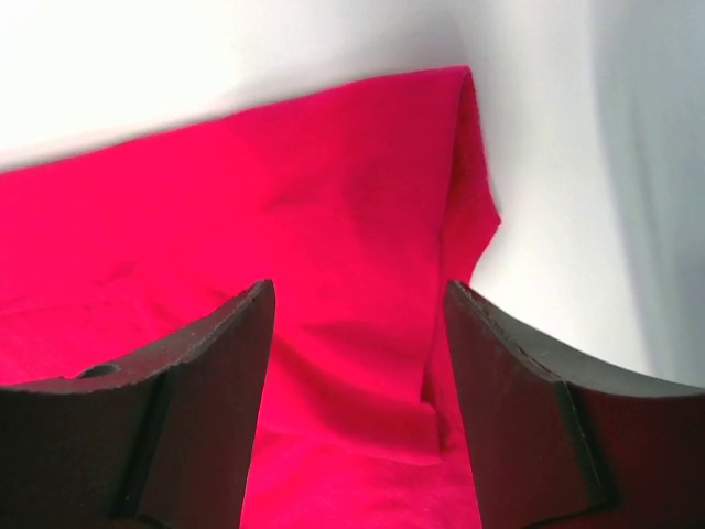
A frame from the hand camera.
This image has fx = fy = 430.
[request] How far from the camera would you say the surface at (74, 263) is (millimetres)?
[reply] 328 millimetres.
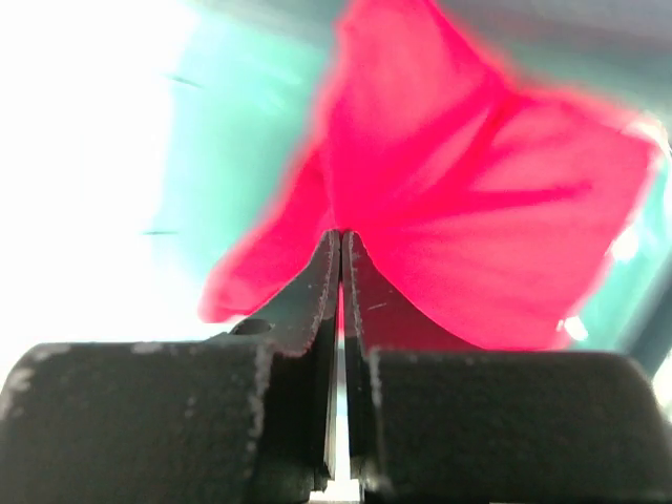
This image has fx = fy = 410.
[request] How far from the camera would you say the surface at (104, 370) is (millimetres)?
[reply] 35 millimetres.
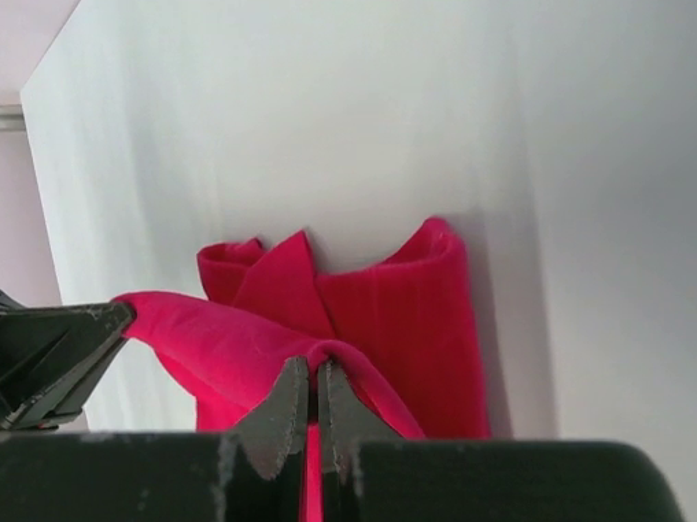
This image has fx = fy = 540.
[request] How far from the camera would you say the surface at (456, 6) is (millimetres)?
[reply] 192 millimetres.
